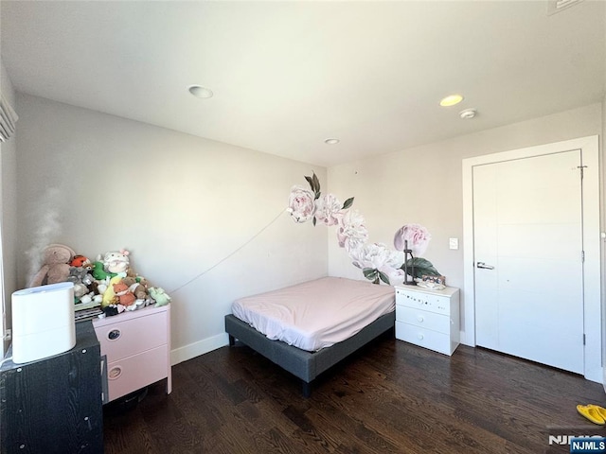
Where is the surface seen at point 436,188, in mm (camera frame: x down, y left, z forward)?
(-480, -1664, 3070)

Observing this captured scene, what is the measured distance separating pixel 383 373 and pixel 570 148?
2696 mm

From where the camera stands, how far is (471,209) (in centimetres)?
280

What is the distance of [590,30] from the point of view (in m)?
1.30

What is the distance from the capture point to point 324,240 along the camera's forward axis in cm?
429

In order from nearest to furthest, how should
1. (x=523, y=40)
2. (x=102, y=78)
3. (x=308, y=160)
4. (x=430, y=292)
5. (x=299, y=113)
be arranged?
1. (x=523, y=40)
2. (x=102, y=78)
3. (x=299, y=113)
4. (x=430, y=292)
5. (x=308, y=160)

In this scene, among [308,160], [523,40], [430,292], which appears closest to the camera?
[523,40]

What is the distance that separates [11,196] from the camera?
64.7 inches

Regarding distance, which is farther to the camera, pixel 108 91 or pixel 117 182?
pixel 117 182

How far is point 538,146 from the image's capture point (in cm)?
240

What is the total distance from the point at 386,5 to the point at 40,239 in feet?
9.00

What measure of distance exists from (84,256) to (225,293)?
1390mm

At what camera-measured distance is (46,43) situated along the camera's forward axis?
1.34m

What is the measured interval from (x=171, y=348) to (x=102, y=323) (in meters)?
0.94

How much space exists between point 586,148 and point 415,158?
1493 mm

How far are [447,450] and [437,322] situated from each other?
4.45 ft

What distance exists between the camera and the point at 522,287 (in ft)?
8.25

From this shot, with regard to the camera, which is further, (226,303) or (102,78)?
(226,303)

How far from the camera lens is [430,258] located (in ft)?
10.3

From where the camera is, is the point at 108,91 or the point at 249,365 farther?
the point at 249,365

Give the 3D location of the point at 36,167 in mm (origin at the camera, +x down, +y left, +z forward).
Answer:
(-451, 2032, 1871)

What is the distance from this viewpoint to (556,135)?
7.59 feet

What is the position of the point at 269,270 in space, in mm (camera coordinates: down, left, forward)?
(616, 470, 3436)
